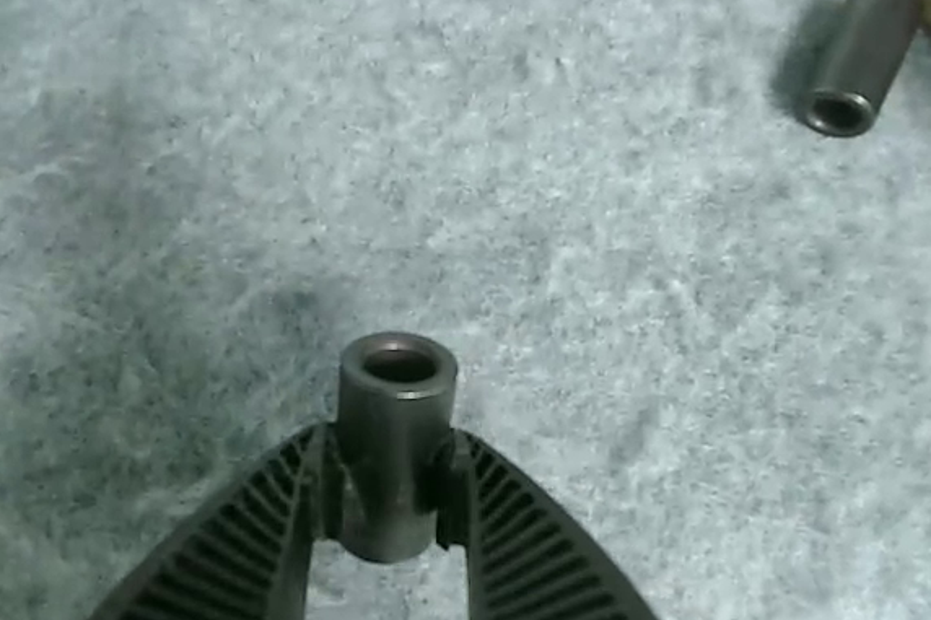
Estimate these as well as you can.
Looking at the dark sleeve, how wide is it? 2 cm
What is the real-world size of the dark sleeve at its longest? 4 cm
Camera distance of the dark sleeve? 12 cm
